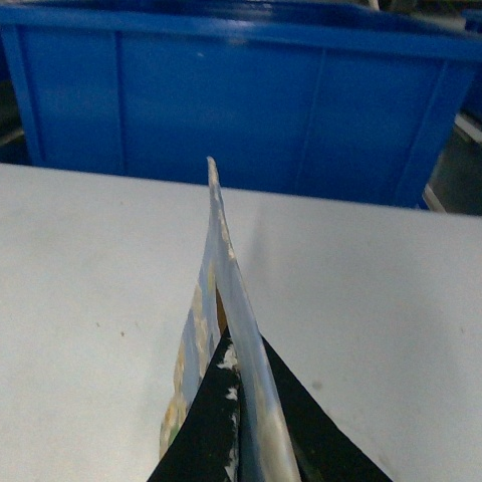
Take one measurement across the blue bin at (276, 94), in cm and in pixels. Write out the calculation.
Physical size ≈ 41.9 cm
Endpoints: (9, 65), (454, 114)
Size in the image = √((454 - 9)² + (114 - 65)²) = 448 px
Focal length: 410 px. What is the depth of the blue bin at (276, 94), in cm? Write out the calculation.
Distance = focal length × physical size / size in the image = 410 × 41.9 / 448 = 38.3 cm
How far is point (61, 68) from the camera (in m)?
0.388
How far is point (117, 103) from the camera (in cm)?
39.6
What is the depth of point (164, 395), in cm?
22.6
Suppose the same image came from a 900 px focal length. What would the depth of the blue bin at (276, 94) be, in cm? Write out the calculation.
Distance = focal length × physical size / size in the image = 900 × 41.9 / 448 = 84.2 cm
